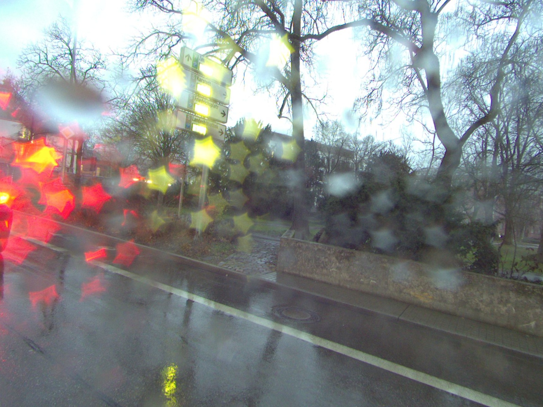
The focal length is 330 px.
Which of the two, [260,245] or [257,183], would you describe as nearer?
[260,245]

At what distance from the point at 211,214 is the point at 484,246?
9.19 m

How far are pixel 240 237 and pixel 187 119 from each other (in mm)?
4448

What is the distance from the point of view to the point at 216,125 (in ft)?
34.2

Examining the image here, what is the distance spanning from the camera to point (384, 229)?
299 inches

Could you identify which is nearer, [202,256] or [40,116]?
[202,256]

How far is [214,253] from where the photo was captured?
9.30 metres

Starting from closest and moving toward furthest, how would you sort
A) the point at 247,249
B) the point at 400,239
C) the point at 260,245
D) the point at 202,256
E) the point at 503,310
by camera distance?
the point at 503,310
the point at 400,239
the point at 202,256
the point at 247,249
the point at 260,245

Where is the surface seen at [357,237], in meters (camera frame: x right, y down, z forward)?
(2.13, 0.81, 8.16)

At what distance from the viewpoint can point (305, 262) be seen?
7442mm

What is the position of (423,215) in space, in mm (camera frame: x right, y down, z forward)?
(3330, 246, 7175)

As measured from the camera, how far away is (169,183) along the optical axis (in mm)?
34046

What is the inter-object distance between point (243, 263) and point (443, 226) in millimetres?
4922

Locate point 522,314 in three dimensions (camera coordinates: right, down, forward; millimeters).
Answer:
(4031, 1722, 5130)

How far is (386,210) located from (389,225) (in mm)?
334

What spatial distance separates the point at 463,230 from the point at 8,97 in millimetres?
16050

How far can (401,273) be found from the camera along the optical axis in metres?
6.25

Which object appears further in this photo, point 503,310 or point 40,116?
point 40,116

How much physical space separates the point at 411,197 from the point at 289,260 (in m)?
3.06

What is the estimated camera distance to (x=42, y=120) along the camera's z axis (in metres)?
13.9

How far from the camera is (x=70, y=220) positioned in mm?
12788

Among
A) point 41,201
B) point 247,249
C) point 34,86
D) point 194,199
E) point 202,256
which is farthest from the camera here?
point 194,199

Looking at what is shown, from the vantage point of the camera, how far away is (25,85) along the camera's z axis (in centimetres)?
1598
